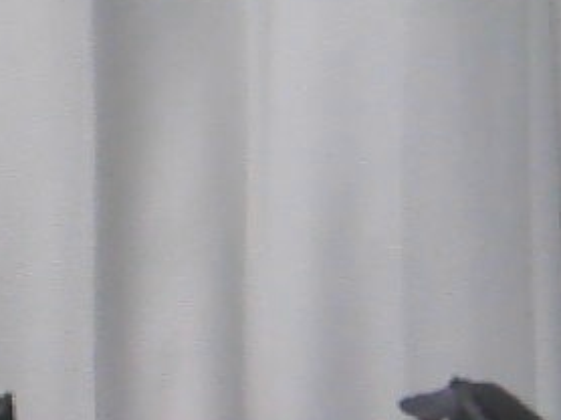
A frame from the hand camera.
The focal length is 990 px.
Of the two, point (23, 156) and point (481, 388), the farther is point (23, 156).
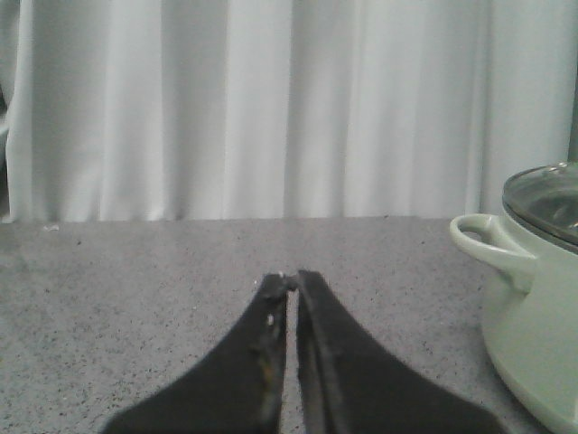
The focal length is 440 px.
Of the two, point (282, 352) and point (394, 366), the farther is point (282, 352).
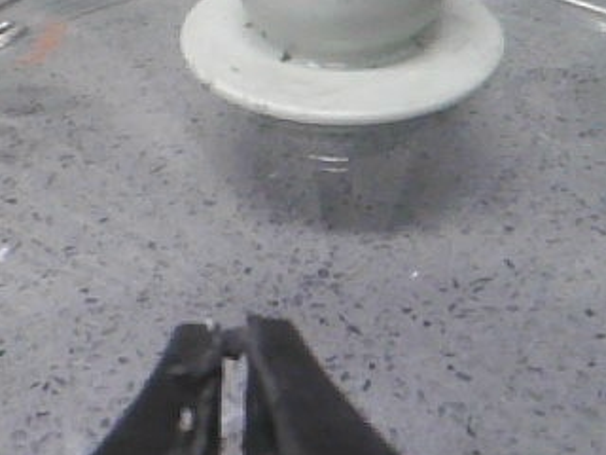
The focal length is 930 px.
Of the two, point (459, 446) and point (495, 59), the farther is point (495, 59).
